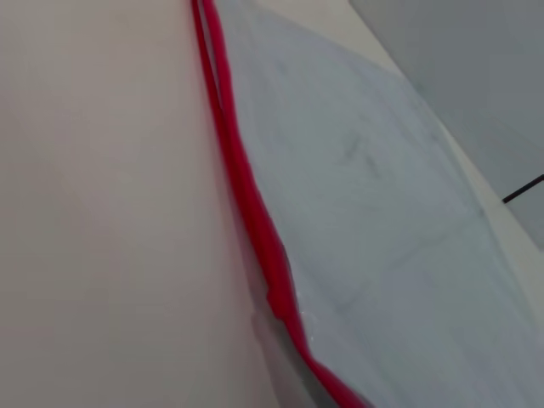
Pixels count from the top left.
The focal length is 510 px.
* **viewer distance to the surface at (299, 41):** 360 mm
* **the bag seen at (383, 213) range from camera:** 299 mm
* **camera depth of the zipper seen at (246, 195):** 232 mm
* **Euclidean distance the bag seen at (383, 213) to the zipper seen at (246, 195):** 101 mm
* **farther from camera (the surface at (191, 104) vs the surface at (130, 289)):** the surface at (191, 104)
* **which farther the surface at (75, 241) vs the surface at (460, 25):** the surface at (460, 25)
